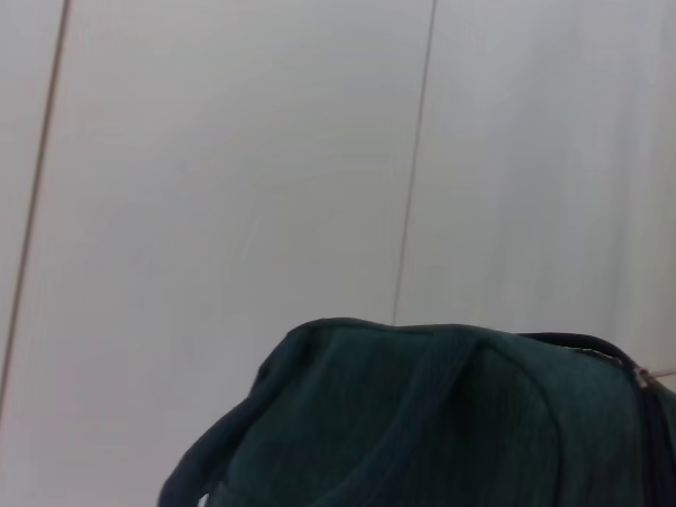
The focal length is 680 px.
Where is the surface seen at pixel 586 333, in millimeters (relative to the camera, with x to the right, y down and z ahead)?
(369, 119, 1025)

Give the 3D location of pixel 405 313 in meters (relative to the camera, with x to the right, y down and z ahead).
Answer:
(0.067, 0.060, 0.677)

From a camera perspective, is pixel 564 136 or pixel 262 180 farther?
pixel 564 136

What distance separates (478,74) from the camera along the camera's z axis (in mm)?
741

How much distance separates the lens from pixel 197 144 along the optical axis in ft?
1.560

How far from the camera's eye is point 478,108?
0.746 metres

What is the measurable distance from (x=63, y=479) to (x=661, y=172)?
1130 millimetres

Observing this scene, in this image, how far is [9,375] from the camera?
0.394 meters

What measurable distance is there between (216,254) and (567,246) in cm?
60.6

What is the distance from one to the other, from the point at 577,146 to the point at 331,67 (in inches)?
19.77

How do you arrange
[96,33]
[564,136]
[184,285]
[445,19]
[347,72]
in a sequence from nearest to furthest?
[96,33] → [184,285] → [347,72] → [445,19] → [564,136]

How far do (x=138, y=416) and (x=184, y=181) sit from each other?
6.37 inches

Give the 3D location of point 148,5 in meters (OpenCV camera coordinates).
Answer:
(-0.121, -0.159, 0.439)

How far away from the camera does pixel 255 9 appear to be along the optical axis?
50.6 centimetres

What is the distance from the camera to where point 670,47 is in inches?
47.49

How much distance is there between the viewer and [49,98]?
39.6cm

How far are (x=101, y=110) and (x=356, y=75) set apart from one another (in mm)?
245

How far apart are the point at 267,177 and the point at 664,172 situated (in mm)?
953

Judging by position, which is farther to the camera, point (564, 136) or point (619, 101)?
point (619, 101)

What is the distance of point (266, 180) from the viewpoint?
52.6cm

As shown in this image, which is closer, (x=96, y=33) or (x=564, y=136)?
(x=96, y=33)

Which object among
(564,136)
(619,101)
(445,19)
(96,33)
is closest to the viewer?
(96,33)

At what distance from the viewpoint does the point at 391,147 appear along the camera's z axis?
0.638m
